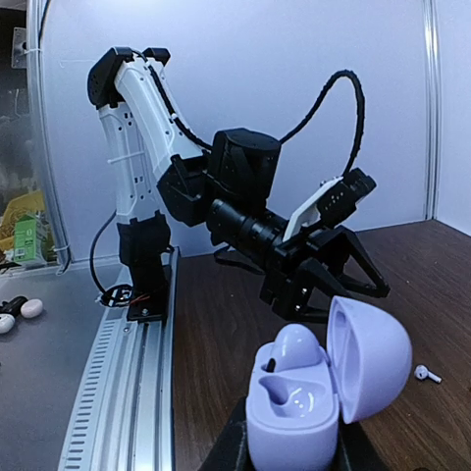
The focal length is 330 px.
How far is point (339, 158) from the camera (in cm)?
81.5
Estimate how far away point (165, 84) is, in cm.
39.9
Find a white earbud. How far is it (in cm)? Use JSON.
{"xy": [421, 373], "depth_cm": 35.2}
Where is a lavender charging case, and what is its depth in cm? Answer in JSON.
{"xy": [360, 375], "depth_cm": 6.4}
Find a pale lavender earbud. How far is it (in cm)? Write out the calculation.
Pixel: (296, 345)
Opposite edges: (272, 350), (317, 342)
Apparent span = √((317 − 272)² + (350 − 342)²) = 46 px
Real span ≈ 1.2 cm
Distance = focal length × real span / apparent span = 330 × 1.2 / 46 = 8.6 cm
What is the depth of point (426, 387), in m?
0.338
